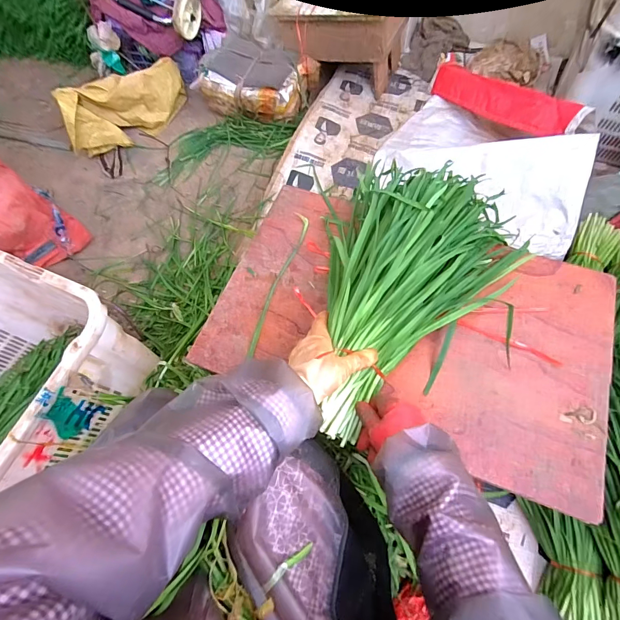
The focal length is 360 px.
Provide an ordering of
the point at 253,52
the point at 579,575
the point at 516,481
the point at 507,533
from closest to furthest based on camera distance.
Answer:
the point at 516,481
the point at 579,575
the point at 507,533
the point at 253,52

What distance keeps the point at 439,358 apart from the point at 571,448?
0.671 ft

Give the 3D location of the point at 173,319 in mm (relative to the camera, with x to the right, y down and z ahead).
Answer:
(-380, 25, 1013)

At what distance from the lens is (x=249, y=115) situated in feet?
4.397

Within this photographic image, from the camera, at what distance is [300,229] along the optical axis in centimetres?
66.5

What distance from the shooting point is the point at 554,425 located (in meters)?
0.506

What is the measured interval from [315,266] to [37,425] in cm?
51.3

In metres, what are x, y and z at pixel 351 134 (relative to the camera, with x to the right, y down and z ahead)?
(0.143, -0.610, 1.265)

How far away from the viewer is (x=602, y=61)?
0.964 m

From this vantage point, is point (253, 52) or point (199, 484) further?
point (253, 52)

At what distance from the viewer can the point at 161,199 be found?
1.269m

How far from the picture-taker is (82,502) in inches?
9.94

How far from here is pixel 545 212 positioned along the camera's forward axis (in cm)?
97.4

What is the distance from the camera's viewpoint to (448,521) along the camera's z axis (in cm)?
34.3

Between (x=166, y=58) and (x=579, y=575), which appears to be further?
(x=166, y=58)

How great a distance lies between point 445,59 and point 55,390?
5.478ft

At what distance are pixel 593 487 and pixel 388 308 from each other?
13.82 inches

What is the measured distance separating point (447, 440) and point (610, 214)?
38.68 inches

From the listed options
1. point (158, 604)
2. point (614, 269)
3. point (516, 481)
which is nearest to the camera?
point (158, 604)

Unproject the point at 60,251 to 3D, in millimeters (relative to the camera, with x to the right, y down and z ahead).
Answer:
(-772, -180, 1124)

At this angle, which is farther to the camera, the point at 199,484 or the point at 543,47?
the point at 543,47

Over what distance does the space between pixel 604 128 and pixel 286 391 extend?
4.320 feet

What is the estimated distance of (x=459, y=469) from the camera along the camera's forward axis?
0.387 meters
